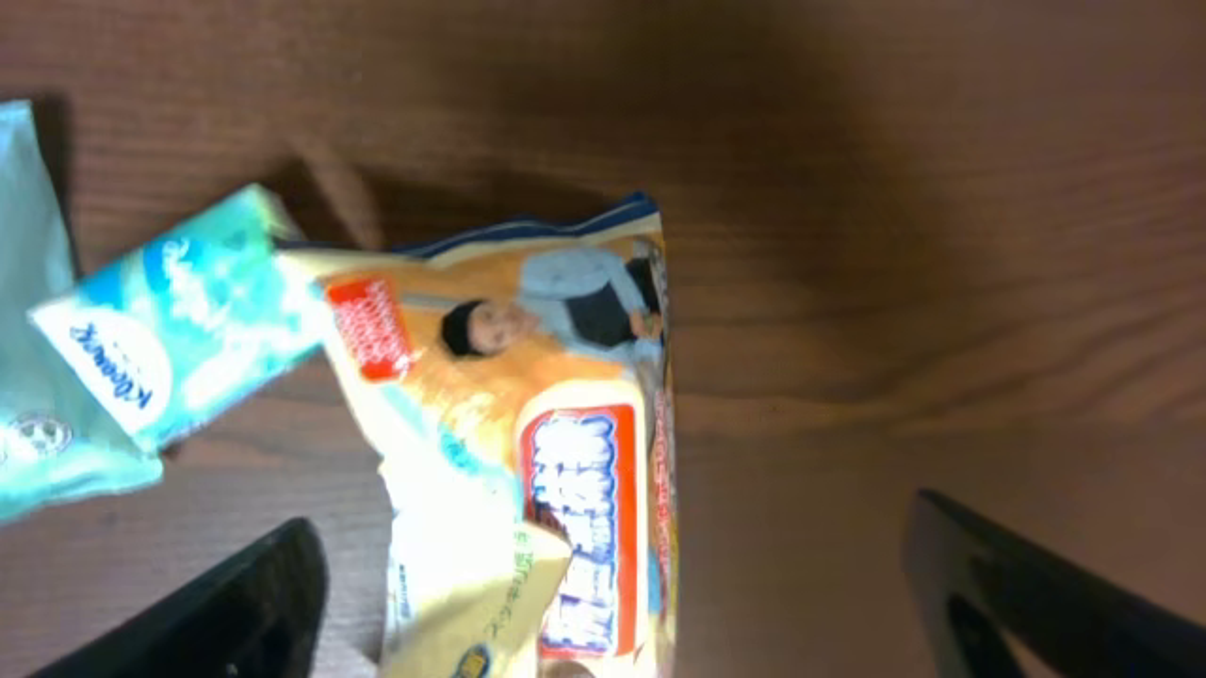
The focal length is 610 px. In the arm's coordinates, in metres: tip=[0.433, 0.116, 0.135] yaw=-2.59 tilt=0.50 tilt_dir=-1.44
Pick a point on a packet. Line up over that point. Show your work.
Packet: at (496, 339)
Spot straight below the gripper: (551, 488)
Offset right in the picture ≈ -0.013 m
Offset up in the picture ≈ 0.035 m
Picture right, in the arm's axes = (cos(yaw), sin(yaw)) = (cos(-2.59), sin(-2.59)) = (-0.852, -0.524)
Picture up, in the arm's axes = (-sin(yaw), cos(yaw)) = (0.524, -0.852)
Move = offset right * picture right + offset up * picture up = -0.013 * (-0.852, -0.524) + 0.035 * (0.524, -0.852) = (0.029, -0.023) m
Goal = tip + move = (0.433, 0.116) + (0.029, -0.023) = (0.462, 0.093) m
Distance to move = sqrt(0.029^2 + (-0.023)^2) = 0.037 m
Lined up before the move (within 0.02 m)? 0.037 >= 0.02, so no
